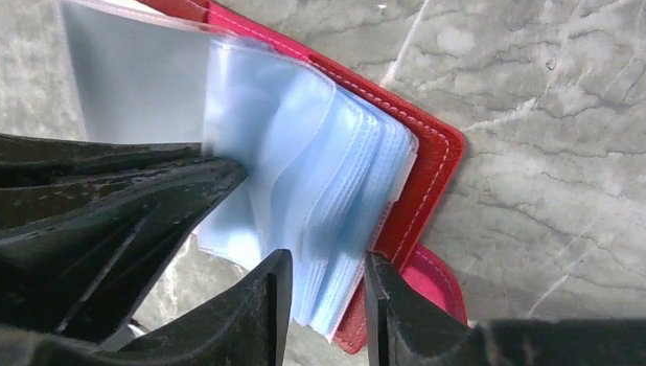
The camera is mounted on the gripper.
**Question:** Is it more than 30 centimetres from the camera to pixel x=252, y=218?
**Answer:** no

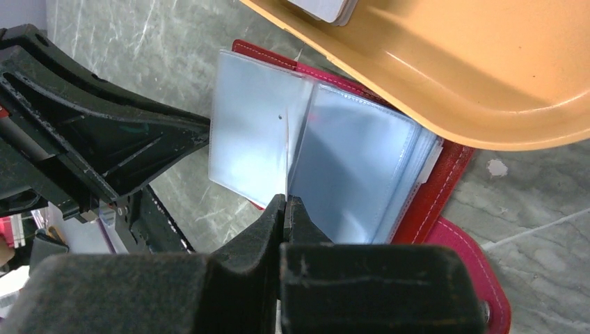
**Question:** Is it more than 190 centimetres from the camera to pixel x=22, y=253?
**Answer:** no

